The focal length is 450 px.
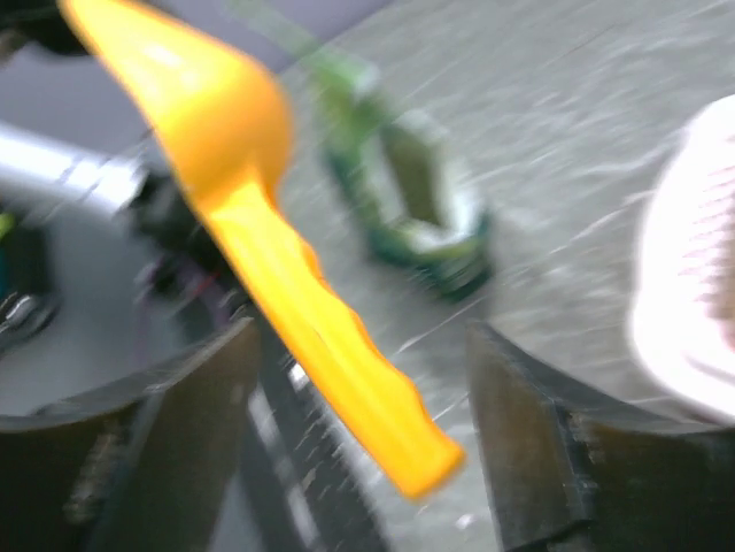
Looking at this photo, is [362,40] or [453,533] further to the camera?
[362,40]

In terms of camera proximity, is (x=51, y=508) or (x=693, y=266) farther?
(x=693, y=266)

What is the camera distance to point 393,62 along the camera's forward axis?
0.673 metres

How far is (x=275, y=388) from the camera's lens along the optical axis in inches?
20.15

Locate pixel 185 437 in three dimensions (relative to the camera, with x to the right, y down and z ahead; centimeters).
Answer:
(-4.1, 3.5, 9.6)

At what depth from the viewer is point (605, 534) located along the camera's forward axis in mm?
64

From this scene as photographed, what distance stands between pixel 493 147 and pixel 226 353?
1.692 feet

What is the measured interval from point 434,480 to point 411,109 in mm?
581

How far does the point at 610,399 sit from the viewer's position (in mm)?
83

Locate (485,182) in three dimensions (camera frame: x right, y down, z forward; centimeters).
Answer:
(13.3, -11.1, 55.0)

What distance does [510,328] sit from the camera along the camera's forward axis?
47.2cm

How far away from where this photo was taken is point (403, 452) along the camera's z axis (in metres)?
0.122

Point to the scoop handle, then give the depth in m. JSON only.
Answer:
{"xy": [322, 334], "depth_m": 0.132}

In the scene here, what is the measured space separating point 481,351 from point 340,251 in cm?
44.6

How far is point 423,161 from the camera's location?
0.322 m

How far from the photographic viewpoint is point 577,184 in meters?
0.517

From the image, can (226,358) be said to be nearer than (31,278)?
Yes

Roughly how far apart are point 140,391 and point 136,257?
2.093 feet
